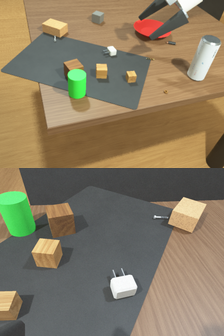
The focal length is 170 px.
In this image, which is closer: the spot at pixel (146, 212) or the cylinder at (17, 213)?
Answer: The cylinder at (17, 213).
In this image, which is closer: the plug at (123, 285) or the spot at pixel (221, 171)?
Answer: The plug at (123, 285).
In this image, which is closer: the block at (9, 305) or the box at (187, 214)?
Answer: The block.
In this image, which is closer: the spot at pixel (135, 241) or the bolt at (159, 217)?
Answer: The spot at pixel (135, 241).
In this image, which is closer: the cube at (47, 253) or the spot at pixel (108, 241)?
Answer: The cube at (47, 253).
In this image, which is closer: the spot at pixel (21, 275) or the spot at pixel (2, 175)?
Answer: The spot at pixel (21, 275).
